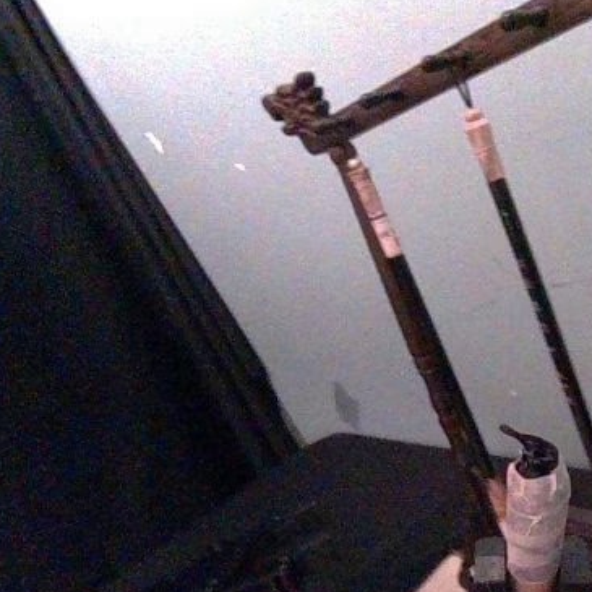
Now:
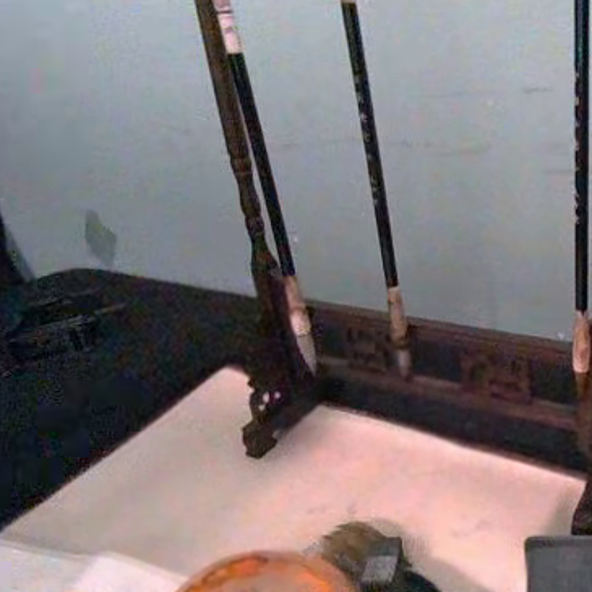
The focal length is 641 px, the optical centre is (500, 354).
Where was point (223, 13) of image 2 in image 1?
[376, 219]
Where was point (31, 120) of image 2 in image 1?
[284, 313]
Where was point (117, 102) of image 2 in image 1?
[341, 287]
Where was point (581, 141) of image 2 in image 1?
out of view
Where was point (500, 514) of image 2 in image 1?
out of view
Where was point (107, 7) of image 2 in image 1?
[322, 207]
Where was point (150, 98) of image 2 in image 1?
[365, 278]
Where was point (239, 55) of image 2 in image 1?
[399, 257]
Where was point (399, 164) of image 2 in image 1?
out of view
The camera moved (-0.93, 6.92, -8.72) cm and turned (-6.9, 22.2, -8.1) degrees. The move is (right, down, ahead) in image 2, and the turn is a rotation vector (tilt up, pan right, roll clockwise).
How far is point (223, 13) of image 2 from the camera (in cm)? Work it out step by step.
Match in image 1: (376, 219)
Lens distortion: small
Without the rotation = (376, 219) rotated by (6.9, -22.2, 8.1) degrees = (103, 65)
Shift in x = 103 − 223 = -120 px
Pixels from centre = 103 − 500 = -397 px
Depth = (focal length × move right − pixels from centre × move ahead) ÷ shift = (641 × (-0.93) − (-397) × (-8.72)) ÷ (-120) = (-596.13 − 3461.84) ÷ (-120) = -4057.97 ÷ (-120) = 33.8 cm
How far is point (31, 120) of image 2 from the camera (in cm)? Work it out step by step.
Match in image 1: (284, 313)
Lens distortion: too large to triangulate
Depth by eye ≈ 74.3 cm
